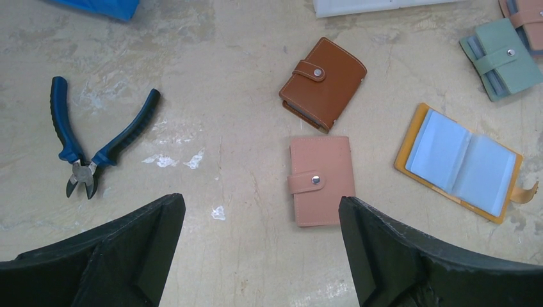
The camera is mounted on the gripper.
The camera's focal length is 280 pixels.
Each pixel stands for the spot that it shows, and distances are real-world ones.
The spot at (244, 265) and the spot at (174, 98) are 22.4 cm apart.
From the lens, the spot at (332, 247) is about 33.4 cm away.
The actual distance between the spot at (204, 276) and the spot at (332, 247) is close to 15.3 cm.
From the viewpoint of this photo, the spot at (244, 265) is 32.1 cm away.
The z-distance from the camera to the spot at (221, 283) is 31.5 cm.
